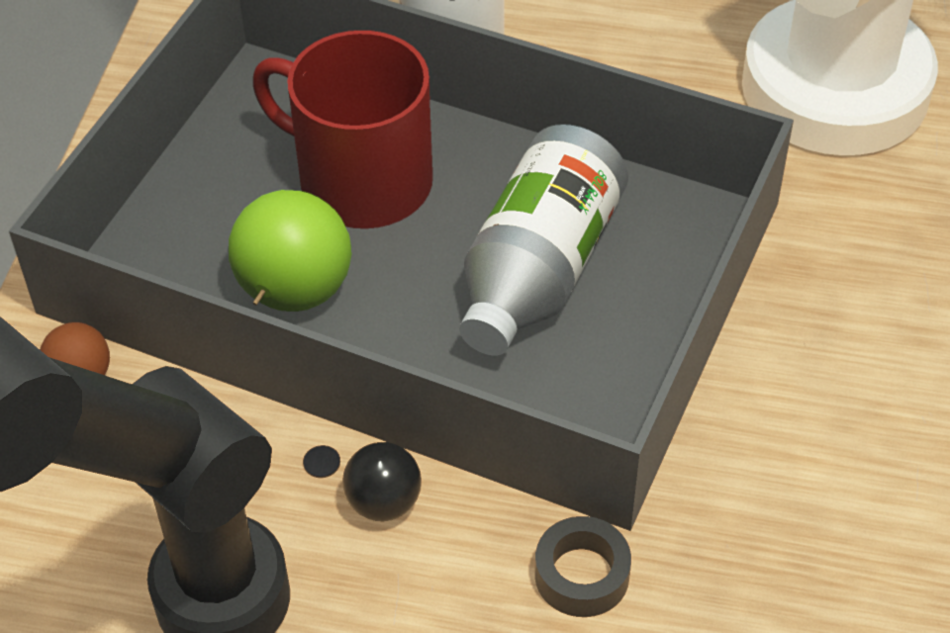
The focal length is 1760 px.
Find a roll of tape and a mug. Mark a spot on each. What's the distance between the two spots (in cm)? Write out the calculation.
Roll of tape: pixel (583, 539), depth ≈ 94.0 cm
Mug: pixel (357, 93), depth ≈ 110.9 cm
Gap in the image plane ≈ 29.1 cm
Depth gap = 110.9 − 94.0 = 16.9 cm
Distance = √(gap in the image plane² + depth gap²) = √(29.1² + 16.9²) = 33.7 cm
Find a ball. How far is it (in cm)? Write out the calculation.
Position in the image: (382, 482)
Opposite edges: (342, 481), (421, 481)
Apparent span = 421 − 342 = 79 px
Actual span ≈ 4.2 cm
Depth = focal length × actual span ÷ apparent span = 1760 × 4.2 ÷ 79 = 93.6 cm
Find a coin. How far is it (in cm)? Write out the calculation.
Position in the image: (322, 461)
Opposite edges: (303, 461), (339, 461)
Apparent span = 339 − 303 = 36 px
Actual span ≈ 2.0 cm
Depth = focal length × actual span ÷ apparent span = 1760 × 2.0 ÷ 36 = 97.8 cm
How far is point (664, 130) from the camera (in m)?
1.088
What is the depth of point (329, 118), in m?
1.116
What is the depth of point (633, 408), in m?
1.002
